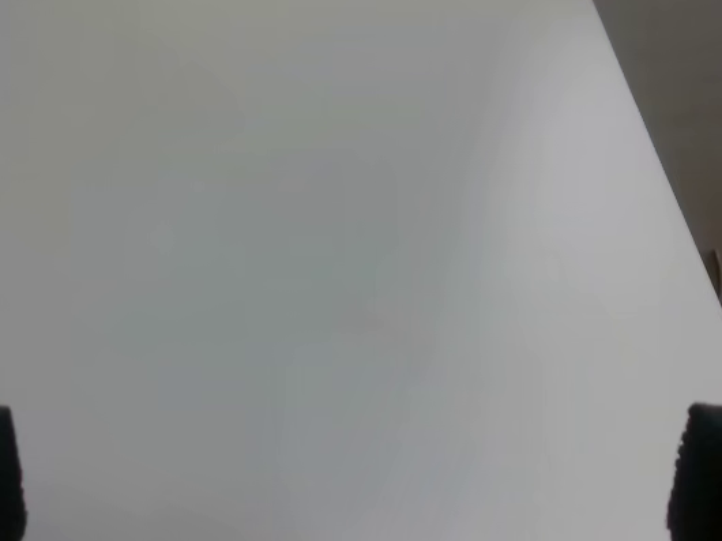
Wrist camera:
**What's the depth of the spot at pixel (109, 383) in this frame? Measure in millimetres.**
397

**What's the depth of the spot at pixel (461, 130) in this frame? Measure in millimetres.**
511

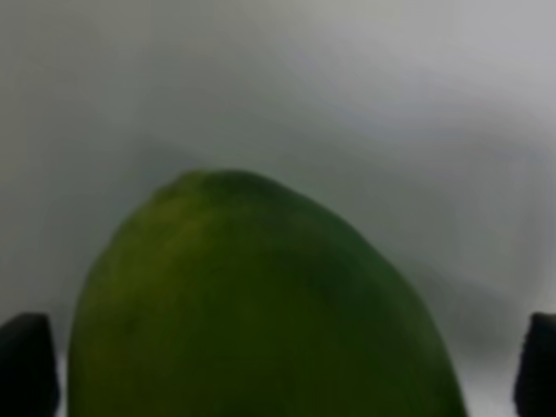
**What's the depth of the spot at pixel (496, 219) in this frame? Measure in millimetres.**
123

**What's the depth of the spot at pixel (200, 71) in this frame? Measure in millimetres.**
119

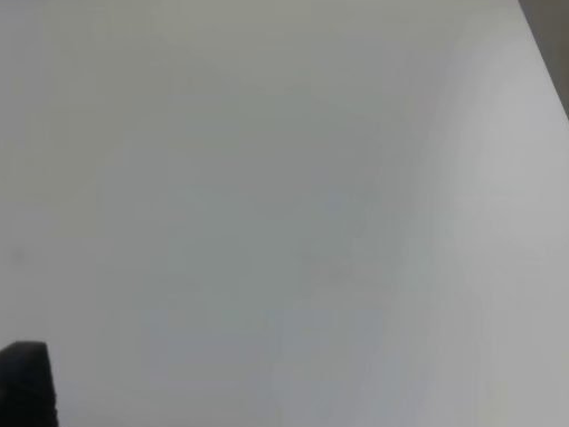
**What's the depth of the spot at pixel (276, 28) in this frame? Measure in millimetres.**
581

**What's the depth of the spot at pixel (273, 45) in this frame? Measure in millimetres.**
567

